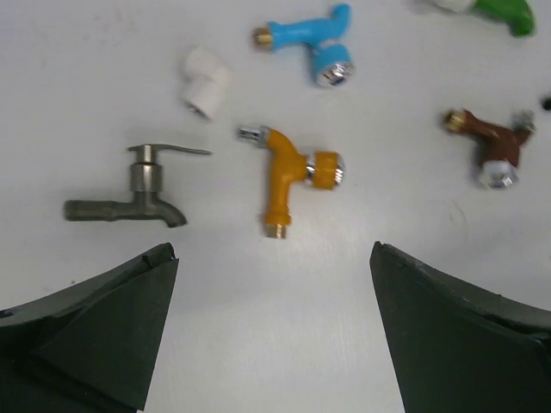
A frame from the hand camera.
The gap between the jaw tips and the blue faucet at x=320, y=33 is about 11 inches.
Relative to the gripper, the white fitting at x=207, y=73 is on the left.
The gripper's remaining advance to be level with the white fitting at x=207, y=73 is 8 inches.
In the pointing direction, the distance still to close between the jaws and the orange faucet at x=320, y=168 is 6 inches.
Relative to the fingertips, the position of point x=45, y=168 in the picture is higher.
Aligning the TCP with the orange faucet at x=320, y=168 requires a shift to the right.
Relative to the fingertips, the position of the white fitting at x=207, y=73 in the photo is higher.
